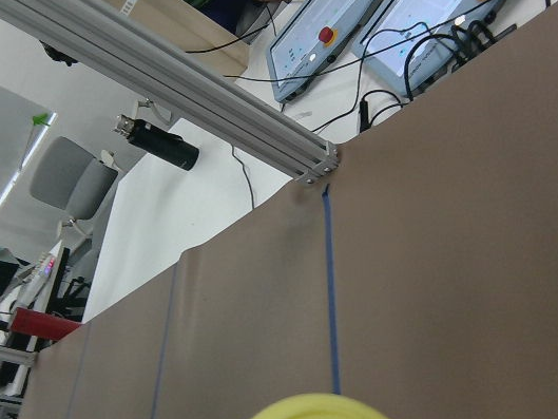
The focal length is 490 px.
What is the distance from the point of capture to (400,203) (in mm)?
530

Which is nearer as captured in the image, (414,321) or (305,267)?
(414,321)

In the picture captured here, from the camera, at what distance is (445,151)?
20.02 inches

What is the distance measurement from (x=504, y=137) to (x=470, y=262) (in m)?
0.12

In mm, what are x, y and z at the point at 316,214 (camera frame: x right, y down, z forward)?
(49, 7, 637)

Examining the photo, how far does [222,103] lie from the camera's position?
54.4 centimetres

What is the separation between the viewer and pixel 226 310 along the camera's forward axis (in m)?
0.72

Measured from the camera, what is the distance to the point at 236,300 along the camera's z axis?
71.0 centimetres

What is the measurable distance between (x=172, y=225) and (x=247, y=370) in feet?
2.35

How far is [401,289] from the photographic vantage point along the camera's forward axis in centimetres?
48.5

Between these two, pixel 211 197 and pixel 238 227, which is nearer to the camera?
pixel 238 227

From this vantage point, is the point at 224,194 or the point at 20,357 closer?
the point at 224,194

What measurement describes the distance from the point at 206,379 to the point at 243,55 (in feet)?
2.91

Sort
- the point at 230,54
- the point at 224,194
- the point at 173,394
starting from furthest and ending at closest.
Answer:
the point at 230,54 > the point at 224,194 > the point at 173,394

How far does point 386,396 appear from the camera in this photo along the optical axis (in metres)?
0.45

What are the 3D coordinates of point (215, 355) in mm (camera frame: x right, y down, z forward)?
(-91, 208, 697)

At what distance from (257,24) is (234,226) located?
0.88m

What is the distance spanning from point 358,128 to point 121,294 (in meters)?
0.88

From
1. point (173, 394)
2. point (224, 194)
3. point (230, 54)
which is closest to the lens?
point (173, 394)

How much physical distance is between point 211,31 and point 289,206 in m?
0.75

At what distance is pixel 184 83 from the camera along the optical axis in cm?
52.2

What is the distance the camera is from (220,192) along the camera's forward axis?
1.13 m

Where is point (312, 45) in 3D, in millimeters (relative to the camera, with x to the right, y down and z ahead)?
(68, -330, 984)
